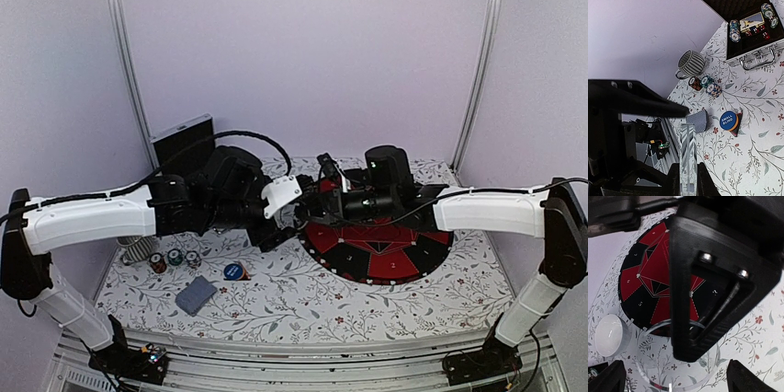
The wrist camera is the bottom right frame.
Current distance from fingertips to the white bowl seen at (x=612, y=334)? Roughly 35.2 cm.
